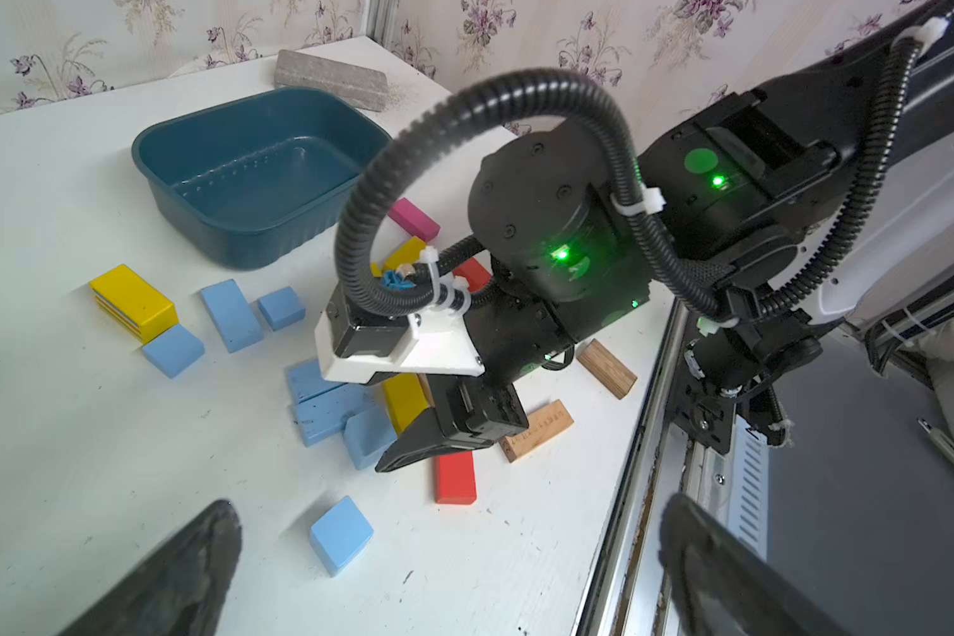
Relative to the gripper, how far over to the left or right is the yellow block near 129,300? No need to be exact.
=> 25 centimetres to the left
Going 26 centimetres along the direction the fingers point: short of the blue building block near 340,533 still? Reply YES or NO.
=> NO
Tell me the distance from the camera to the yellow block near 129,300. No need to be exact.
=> approximately 33 centimetres
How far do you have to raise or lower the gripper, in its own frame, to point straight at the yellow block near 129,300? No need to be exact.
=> 8 centimetres down
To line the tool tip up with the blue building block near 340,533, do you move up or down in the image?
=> down
